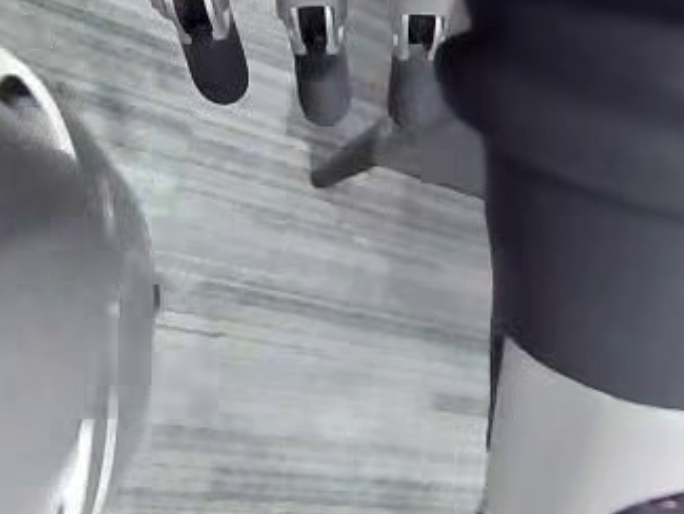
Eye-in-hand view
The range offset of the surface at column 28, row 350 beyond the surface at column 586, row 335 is 5.2 centimeters.
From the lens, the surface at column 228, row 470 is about 65.5 centimeters away.
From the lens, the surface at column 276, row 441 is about 67.5 centimeters away.
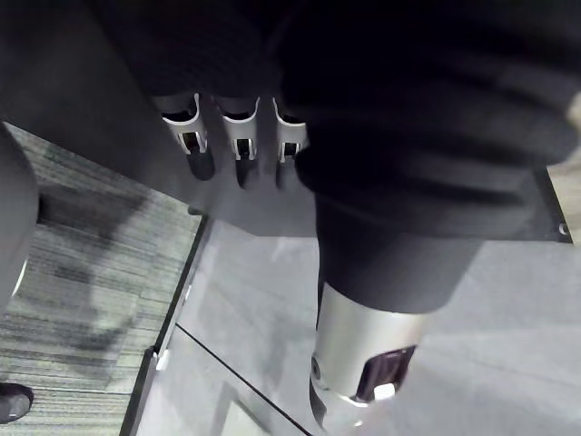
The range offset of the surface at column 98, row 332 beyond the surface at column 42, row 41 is 46.9 centimeters.
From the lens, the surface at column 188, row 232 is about 68.0 centimeters away.
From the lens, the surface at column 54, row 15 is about 8.0 centimeters away.
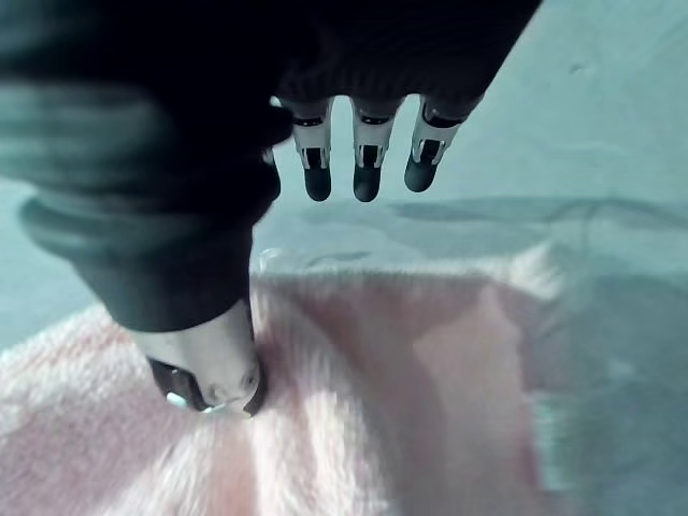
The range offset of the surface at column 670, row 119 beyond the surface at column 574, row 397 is 11.4 centimeters.
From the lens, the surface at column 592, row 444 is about 17.5 centimeters away.
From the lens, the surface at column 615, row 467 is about 17.5 centimeters away.
